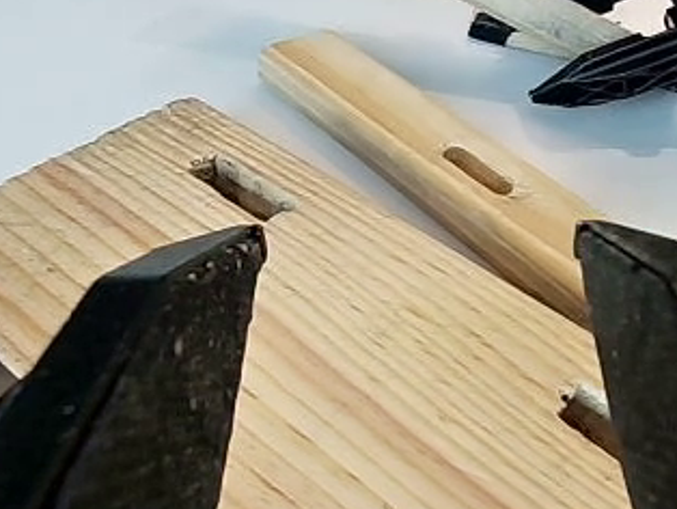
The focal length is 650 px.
- camera-to-surface at (274, 322) minus camera-to-surface at (147, 466), in cm?
- 11.9 cm
- camera-to-surface at (233, 31) minus camera-to-surface at (509, 182), in cm?
- 8.2 cm
- camera-to-surface at (313, 46) minus camera-to-surface at (509, 397), in cm?
- 10.1 cm
- So is the surface at (382, 95) further from the camera than 13 cm, would you say? Return a boolean.
- true
- What's the as-the-crow-flies distance from the surface at (274, 322) to the surface at (509, 397), in cm?
- 6.8 cm
- Distance from the surface at (233, 31) to the surface at (509, 182), in cm?
- 16.2 cm
- how far away is the surface at (313, 46) from the surface at (147, 466)
(Unit: cm)
- 23.7 cm
